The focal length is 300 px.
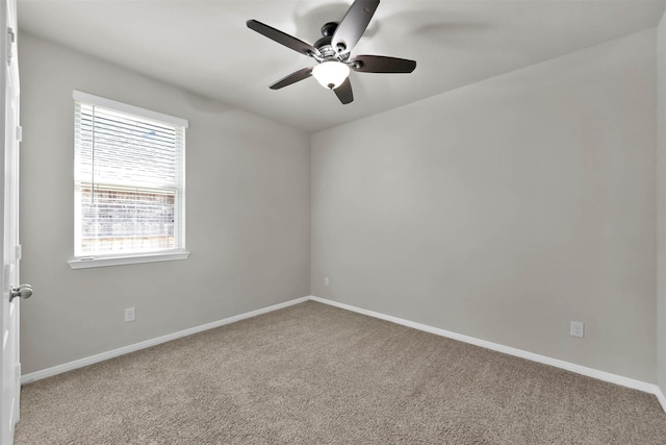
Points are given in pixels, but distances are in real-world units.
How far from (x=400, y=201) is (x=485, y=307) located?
1.44m

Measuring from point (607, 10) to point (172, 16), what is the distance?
2.90m

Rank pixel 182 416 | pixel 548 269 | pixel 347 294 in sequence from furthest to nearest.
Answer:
pixel 347 294 > pixel 548 269 > pixel 182 416

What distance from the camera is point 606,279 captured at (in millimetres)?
2355

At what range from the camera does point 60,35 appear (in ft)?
7.47

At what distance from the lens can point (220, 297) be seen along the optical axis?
11.5ft

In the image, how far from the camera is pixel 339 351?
284 centimetres

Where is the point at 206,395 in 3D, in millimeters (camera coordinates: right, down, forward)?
(-885, 1209, 2127)

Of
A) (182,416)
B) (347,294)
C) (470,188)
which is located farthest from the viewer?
(347,294)

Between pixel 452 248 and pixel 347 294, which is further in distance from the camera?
pixel 347 294

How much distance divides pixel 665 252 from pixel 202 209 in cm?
386

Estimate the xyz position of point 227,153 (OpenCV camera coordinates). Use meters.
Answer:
(-1.23, -0.80, 3.54)

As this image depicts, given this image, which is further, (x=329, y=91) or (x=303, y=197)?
(x=303, y=197)

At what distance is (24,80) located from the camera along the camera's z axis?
2246mm

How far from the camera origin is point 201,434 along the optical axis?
176 centimetres

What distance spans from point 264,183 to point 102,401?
2652 millimetres

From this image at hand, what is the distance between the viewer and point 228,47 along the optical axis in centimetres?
241

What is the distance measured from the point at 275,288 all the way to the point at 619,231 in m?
3.56

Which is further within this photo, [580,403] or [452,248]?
[452,248]

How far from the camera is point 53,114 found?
2.37 m

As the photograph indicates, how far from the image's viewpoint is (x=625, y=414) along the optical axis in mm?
1953

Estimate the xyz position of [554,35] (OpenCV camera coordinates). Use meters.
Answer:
(1.65, -1.39, 2.27)

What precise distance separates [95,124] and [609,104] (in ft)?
13.7
